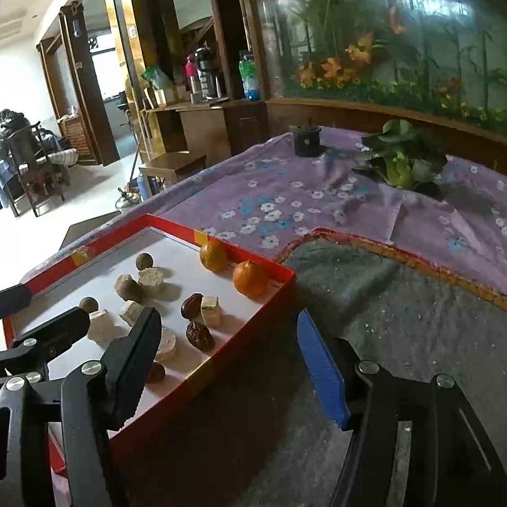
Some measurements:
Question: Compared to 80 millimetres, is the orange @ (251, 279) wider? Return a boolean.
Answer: false

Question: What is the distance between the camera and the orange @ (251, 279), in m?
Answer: 0.252

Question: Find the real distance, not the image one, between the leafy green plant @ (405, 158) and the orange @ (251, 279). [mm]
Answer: 334

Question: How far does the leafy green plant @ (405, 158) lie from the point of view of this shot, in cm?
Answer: 36.1

